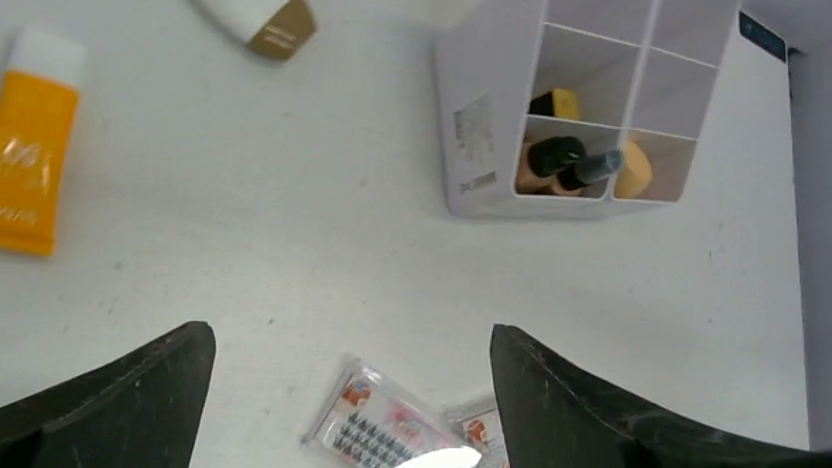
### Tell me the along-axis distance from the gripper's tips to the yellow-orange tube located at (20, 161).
13.4 centimeters from the fingertips.

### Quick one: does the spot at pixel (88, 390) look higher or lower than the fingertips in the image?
The spot at pixel (88, 390) is lower in the image.

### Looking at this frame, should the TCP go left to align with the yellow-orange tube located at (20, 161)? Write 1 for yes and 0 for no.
1

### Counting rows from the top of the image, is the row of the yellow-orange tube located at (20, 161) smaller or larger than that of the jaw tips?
The row number is smaller for the yellow-orange tube located at (20, 161).

